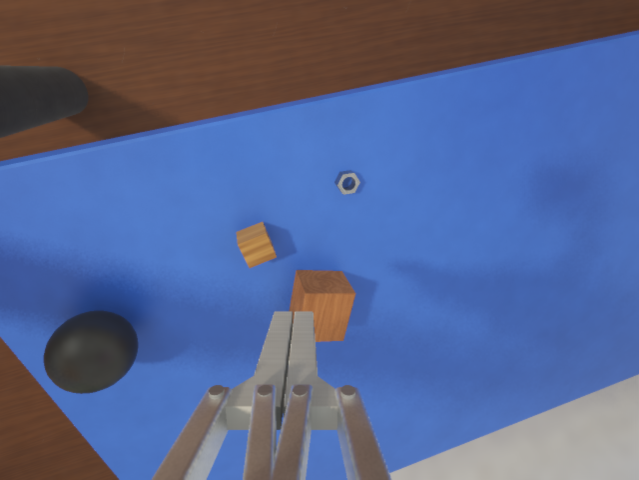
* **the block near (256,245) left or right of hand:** left
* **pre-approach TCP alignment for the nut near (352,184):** 4.0 cm right and 4.5 cm up
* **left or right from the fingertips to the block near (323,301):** right
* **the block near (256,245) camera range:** 24.9 cm
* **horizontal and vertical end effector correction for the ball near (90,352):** 13.6 cm left and 5.2 cm down
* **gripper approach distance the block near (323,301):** 10.0 cm
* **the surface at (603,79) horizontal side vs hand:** right
